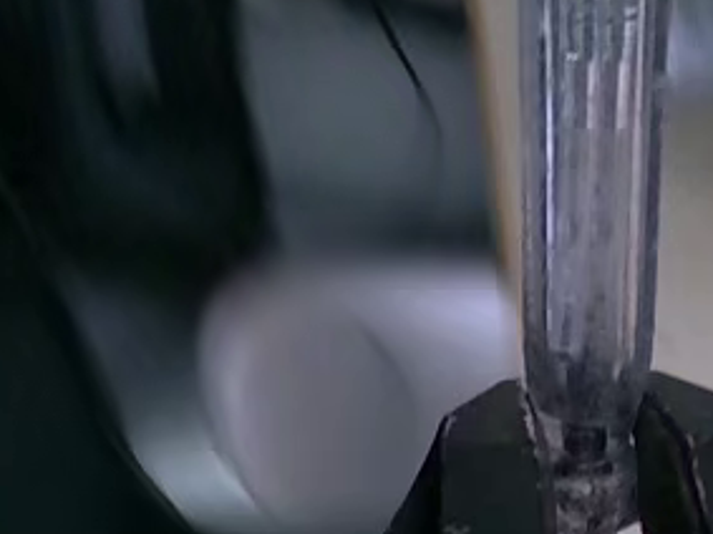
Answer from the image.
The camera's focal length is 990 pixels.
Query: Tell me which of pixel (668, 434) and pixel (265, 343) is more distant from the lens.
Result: pixel (265, 343)
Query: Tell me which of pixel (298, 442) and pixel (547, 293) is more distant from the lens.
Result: pixel (298, 442)
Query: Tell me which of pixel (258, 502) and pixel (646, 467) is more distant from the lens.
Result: pixel (258, 502)
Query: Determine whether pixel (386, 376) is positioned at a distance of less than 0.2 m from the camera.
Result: No
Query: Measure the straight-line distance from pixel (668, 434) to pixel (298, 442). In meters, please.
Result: 0.25
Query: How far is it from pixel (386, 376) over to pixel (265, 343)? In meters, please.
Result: 0.04
